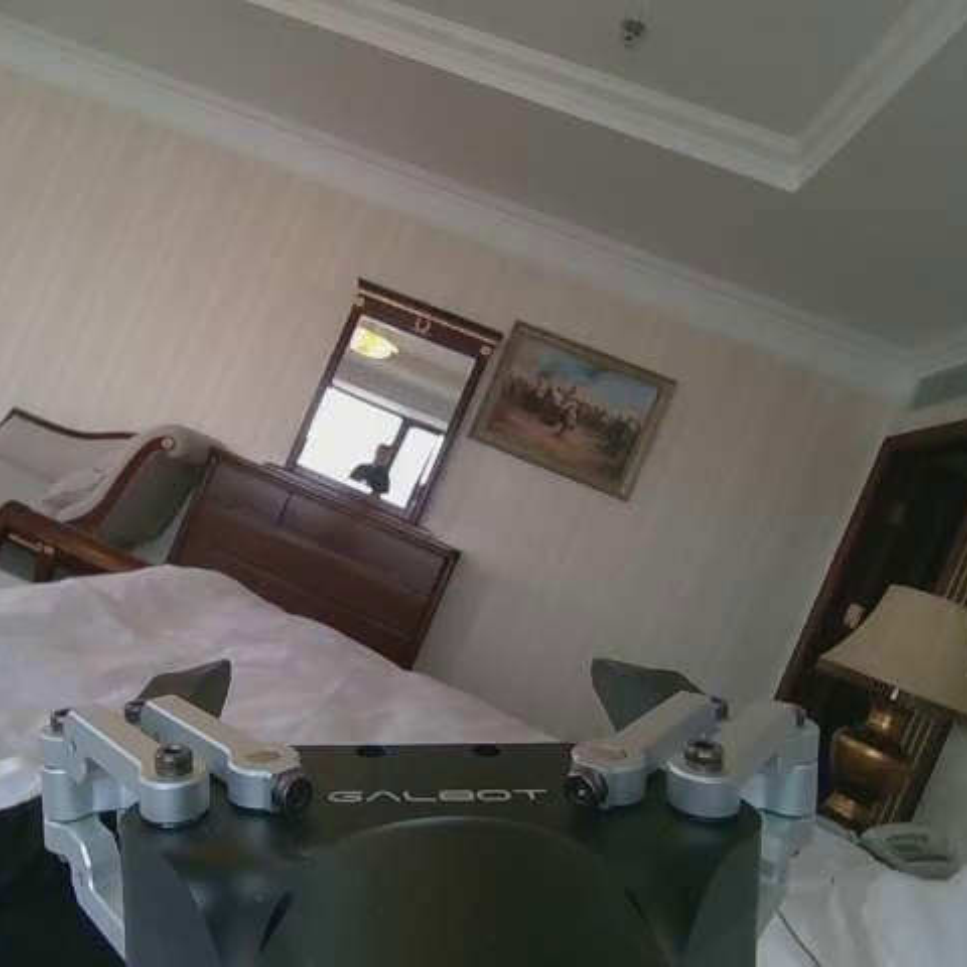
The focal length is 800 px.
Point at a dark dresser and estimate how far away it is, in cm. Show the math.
Location: (355, 569)
Edges: (193, 497), (436, 607)
Size in pixels = √((436 − 193)² + (607 − 497)²) = 267 px
Real size ≈ 111.7 cm
Depth = focal length × real size ÷ size in pixels = 800 × 111.7 ÷ 267 = 334.7 cm
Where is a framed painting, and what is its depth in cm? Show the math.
Location: (575, 411)
Edges: (495, 378), (650, 440)
Size in pixels = √((650 − 495)² + (440 − 378)²) = 167 px
Real size ≈ 76.4 cm
Depth = focal length × real size ÷ size in pixels = 800 × 76.4 ÷ 167 = 366.0 cm
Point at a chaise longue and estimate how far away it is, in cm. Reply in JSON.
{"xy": [113, 484], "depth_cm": 314.3}
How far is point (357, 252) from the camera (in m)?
3.819
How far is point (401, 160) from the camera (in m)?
3.725
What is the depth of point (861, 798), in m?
2.265
